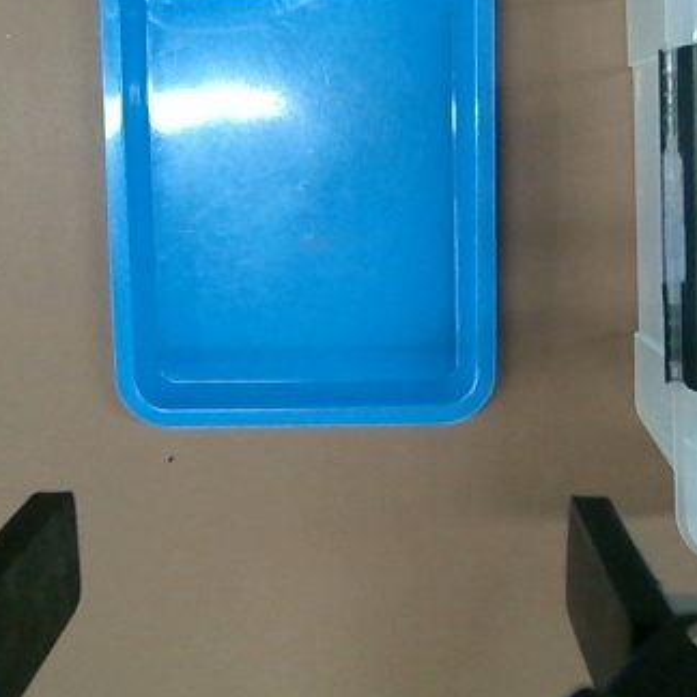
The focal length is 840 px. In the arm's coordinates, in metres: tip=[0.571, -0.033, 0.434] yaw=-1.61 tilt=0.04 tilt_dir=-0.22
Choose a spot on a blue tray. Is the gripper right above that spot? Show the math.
Blue tray: pixel (304, 173)
Spot straight below the gripper: (358, 285)
Offset right in the picture ≈ -0.036 m
Offset up in the picture ≈ 0.082 m
Picture right, in the arm's axes = (cos(yaw), sin(yaw)) = (cos(-1.61), sin(-1.61)) = (-0.039, -0.999)
Picture up, in the arm's axes = (-sin(yaw), cos(yaw)) = (0.999, -0.039)
Move = offset right * picture right + offset up * picture up = -0.036 * (-0.039, -0.999) + 0.082 * (0.999, -0.039) = (0.083, 0.033) m
Target = tip + move = (0.571, -0.033) + (0.083, 0.033) = (0.654, 0.000) m
Length of the move = sqrt(0.083^2 + 0.033^2) = 0.089 m
Lined up (within 0.02 m)? 0.089 >= 0.02, so no
